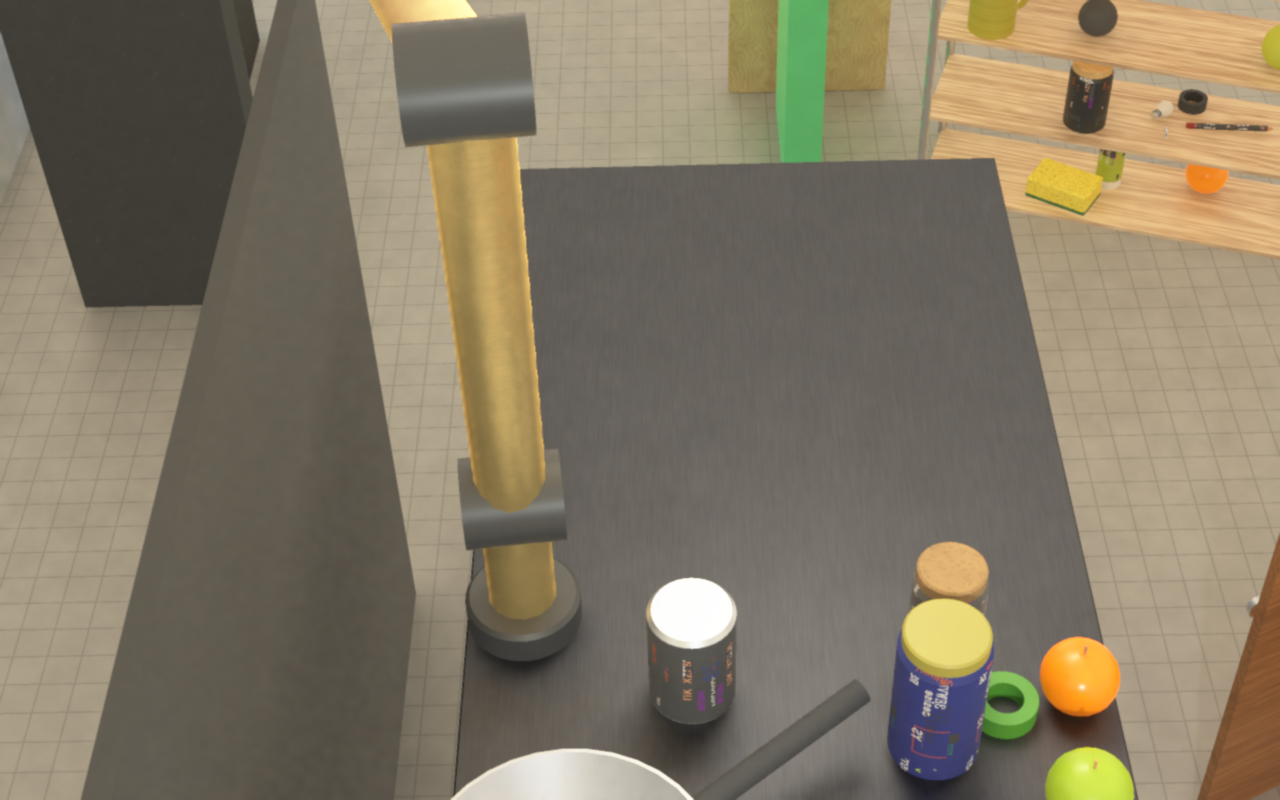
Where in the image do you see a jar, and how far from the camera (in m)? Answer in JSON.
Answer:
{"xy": [940, 689], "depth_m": 1.471}

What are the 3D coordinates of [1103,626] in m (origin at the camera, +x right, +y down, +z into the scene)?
(0.641, 0.313, 2.630)

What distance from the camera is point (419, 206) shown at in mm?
3343

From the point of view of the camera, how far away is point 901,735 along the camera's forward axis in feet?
5.047

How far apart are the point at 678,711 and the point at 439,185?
550 mm

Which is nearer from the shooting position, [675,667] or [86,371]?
[675,667]

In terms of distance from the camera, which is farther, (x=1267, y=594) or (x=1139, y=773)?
(x=1139, y=773)

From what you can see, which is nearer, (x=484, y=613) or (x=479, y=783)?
(x=479, y=783)

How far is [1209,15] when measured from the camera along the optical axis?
3.117 metres

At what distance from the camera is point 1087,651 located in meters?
1.576

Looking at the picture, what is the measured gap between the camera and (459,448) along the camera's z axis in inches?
114.67

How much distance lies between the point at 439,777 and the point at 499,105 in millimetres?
1475

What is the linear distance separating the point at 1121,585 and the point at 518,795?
138.4 cm

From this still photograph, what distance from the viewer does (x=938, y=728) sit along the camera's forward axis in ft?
4.940

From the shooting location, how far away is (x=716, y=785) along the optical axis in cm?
150.6

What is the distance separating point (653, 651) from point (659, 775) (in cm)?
10.4

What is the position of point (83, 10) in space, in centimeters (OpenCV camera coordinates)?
(-80.9, -56.6, 276.7)

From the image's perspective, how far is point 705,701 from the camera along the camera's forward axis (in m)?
1.584
